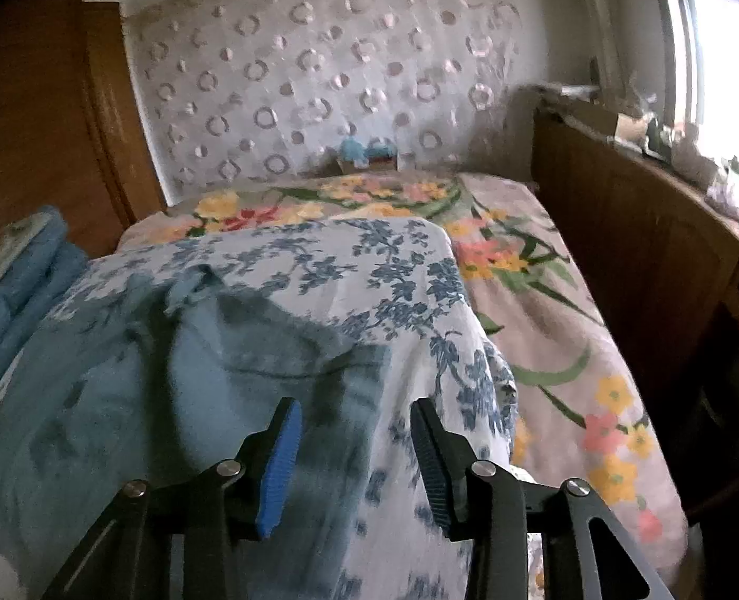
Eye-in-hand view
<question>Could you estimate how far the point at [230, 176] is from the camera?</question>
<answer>About 72.5 inches from the camera.</answer>
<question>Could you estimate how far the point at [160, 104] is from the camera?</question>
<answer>About 58.0 inches from the camera.</answer>
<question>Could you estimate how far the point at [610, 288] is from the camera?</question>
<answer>About 44.6 inches from the camera.</answer>
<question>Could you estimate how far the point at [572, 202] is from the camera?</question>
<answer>About 54.8 inches from the camera.</answer>
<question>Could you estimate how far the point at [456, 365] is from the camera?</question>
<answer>About 6.1 inches from the camera.</answer>
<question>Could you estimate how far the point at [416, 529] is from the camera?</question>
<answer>About 3.9 inches from the camera.</answer>
